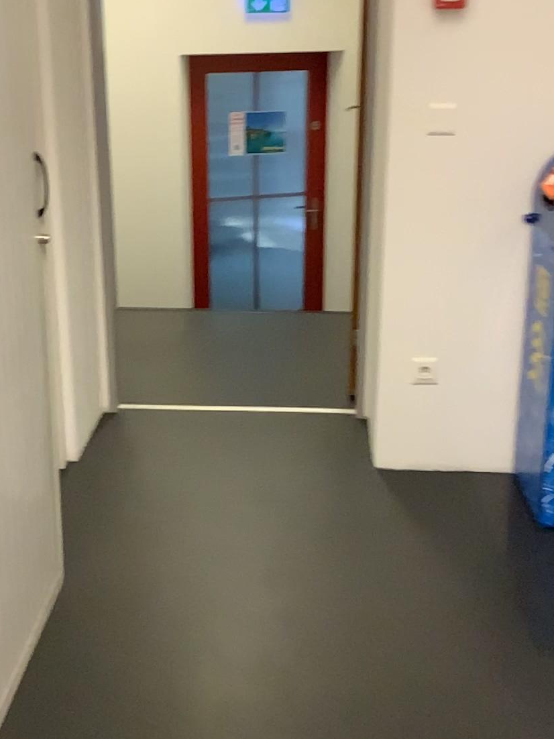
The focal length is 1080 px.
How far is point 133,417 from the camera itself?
395 centimetres

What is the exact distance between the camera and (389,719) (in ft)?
7.78

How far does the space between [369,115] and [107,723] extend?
2198mm

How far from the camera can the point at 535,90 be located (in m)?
3.13

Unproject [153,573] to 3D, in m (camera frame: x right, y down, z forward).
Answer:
(-0.34, 0.55, 2.92)

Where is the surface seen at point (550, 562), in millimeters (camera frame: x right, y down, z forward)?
(754, 533, 3003)

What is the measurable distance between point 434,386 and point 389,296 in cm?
33

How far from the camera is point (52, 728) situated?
7.57ft

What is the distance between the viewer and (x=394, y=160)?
3.24m

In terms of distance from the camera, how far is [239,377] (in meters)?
4.30

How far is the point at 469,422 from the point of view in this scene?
3499 mm

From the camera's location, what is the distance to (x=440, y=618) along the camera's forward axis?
2.74 metres

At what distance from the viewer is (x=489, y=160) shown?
3.20 metres

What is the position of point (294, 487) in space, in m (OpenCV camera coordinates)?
(0.05, 0.37, 3.43)
